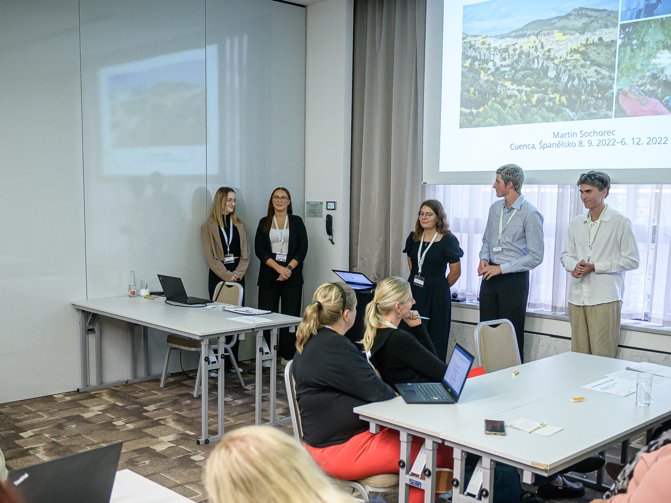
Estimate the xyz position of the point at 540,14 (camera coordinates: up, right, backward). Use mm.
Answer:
(1830, 1586, -5499)

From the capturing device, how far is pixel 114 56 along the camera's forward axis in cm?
581

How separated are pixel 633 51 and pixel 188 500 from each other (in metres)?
4.46

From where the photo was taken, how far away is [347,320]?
10.0ft

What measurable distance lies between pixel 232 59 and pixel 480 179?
261cm

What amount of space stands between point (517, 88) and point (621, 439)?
11.9ft

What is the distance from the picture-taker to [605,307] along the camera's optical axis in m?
4.88

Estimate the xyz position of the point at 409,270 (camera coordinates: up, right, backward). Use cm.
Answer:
(-17, 65, -609)

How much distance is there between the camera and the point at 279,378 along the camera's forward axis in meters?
6.84

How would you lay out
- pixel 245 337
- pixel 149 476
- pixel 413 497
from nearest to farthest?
pixel 413 497
pixel 149 476
pixel 245 337

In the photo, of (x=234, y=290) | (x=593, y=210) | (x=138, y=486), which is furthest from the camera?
(x=234, y=290)

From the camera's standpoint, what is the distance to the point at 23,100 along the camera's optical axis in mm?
5323

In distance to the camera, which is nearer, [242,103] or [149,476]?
[149,476]

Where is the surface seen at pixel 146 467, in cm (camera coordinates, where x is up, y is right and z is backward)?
(-129, -113, -406)

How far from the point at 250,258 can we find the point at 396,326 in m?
3.85

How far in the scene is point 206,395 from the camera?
4.56m

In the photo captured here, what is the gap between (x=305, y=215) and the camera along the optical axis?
730 centimetres

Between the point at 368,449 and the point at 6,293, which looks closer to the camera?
the point at 368,449

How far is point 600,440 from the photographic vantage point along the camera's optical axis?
2.56m

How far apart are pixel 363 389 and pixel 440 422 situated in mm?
370

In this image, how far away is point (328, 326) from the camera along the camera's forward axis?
303 cm

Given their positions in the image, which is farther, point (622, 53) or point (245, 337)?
point (245, 337)

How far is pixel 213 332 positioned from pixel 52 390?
6.66ft
